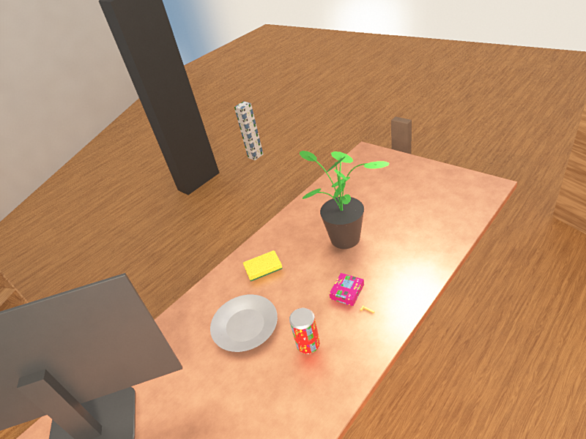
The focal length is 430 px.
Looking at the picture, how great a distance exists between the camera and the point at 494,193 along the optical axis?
1.525m

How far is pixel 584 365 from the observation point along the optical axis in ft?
6.220

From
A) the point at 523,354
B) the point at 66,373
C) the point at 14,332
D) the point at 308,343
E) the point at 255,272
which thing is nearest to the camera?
the point at 14,332

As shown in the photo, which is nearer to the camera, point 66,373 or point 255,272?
point 66,373

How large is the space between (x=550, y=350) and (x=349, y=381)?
54.35 inches

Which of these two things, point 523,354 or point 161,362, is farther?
point 523,354

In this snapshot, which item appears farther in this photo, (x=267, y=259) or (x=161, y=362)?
(x=267, y=259)

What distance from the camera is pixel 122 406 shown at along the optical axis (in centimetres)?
112.1

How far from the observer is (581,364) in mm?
1903

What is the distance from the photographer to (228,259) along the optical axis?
1.492m

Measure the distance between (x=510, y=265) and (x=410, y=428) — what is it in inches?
43.08

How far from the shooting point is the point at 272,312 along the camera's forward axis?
1.266 meters

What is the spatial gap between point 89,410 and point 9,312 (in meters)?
0.457

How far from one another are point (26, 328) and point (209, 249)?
2048 millimetres

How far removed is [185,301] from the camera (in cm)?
137.6

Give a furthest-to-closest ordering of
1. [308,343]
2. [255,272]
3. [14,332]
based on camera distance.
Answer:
[255,272], [308,343], [14,332]

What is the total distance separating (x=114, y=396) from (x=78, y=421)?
138 mm

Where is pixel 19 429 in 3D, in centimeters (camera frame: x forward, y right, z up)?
(210.9, -134.1, -103.2)

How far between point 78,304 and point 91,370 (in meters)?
0.212

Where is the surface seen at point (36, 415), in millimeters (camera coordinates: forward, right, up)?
(1002, -597, -458)

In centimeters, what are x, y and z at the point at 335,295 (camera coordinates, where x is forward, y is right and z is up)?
(126.1, 12.3, -22.2)

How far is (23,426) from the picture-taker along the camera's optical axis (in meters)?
2.117

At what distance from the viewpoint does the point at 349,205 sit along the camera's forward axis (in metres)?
1.402
